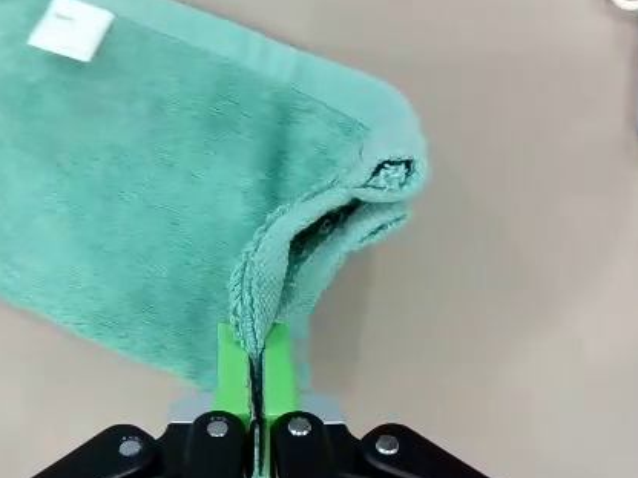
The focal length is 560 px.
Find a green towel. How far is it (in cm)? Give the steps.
Position in the image: (120, 184)
Edges: (92, 339), (217, 17)
Apparent size = sqrt((217 - 92)^2 + (339 - 17)^2) = 345 px
True size ≈ 17.9 cm
Distance from the camera = focal length * true size / apparent size = 560 * 17.9 / 345 = 29.1 cm
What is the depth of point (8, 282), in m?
0.280
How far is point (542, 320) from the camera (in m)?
0.282
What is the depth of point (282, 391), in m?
0.120
